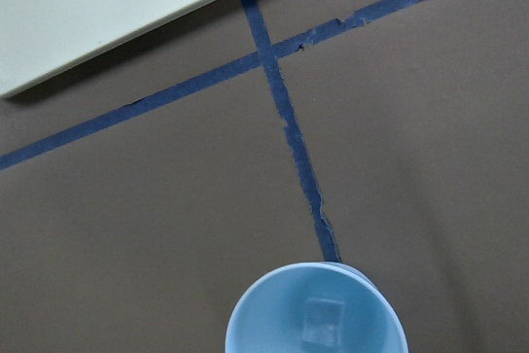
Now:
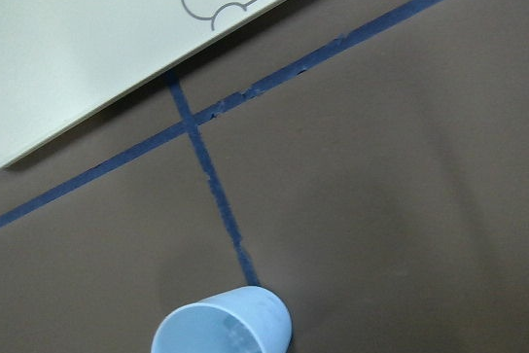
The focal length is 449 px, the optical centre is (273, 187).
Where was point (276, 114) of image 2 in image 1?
[384, 49]
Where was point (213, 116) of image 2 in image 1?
[300, 47]
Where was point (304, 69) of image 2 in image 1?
out of view
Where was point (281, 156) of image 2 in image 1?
[386, 101]
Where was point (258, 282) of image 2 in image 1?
[339, 258]
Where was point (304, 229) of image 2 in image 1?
[409, 194]
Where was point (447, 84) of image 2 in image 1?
out of view
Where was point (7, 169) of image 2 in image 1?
[11, 100]
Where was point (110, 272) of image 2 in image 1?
[138, 237]
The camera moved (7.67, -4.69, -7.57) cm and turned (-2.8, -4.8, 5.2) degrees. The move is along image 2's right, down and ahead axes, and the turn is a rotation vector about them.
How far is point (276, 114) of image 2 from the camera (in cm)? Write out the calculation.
Same point in image 1: (384, 49)
Lens distortion: small
With the camera's turn undone = (384, 49) rotated by (2.8, 4.8, -5.2) degrees = (412, 9)
Disparity in x = 412 - 276 = 136 px
Pixels from centre = 412 - 273 = 139 px
Depth = (focal length * move right - pixels from centre * move ahead) / disparity = (449 * 7.67 - 139 * (-7.57)) / 136 = (3443.83 - (-1052.23)) / 136 = 4496.06 / 136 = 33.1 cm
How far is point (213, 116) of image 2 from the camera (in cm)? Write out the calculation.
Same point in image 1: (300, 47)
Lens distortion: small
With the camera's turn undone = (300, 47) rotated by (2.8, 4.8, -5.2) degrees = (325, 18)
Disparity in x = 325 - 213 = 112 px
Pixels from centre = 325 - 273 = 52 px
Depth = (focal length * move right - pixels from centre * move ahead) / disparity = (449 * 7.67 - 52 * (-7.57)) / 112 = (3443.83 - (-393.64)) / 112 = 3837.47 / 112 = 34.3 cm
